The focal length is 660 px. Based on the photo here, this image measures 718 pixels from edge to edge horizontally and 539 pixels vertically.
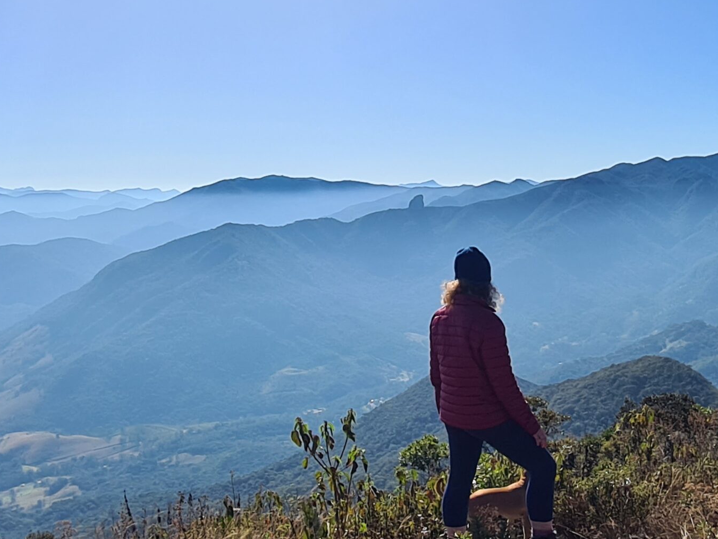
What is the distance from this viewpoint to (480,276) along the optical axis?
3875mm

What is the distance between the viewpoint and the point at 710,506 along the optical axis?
3.92 m

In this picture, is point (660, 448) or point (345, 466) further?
point (660, 448)

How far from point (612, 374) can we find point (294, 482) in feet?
129

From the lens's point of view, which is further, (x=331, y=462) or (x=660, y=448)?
(x=660, y=448)

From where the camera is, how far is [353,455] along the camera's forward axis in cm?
453

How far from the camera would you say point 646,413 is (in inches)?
250

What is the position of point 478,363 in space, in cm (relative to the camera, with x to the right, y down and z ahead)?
(70, 55, 374)

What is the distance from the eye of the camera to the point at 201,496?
5.46 m

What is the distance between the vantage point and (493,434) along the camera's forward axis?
374 centimetres

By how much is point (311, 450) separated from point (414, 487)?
0.99 metres

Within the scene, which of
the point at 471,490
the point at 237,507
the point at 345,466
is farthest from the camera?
the point at 237,507

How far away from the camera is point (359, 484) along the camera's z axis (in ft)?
15.9

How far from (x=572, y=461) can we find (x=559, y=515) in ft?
2.75

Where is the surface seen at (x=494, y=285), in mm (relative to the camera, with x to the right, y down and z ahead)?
(807, 106, 3772)

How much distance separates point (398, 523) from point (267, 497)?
1364mm

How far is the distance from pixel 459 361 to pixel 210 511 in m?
3.19

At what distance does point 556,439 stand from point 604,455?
704mm

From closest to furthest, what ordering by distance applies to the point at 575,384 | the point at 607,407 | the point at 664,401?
the point at 664,401 → the point at 607,407 → the point at 575,384

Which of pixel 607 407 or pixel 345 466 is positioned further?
pixel 607 407

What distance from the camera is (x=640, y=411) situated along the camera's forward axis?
267 inches

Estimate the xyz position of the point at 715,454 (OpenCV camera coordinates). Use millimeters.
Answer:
(3071, 1604, 5358)

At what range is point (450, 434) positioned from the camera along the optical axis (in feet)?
12.7
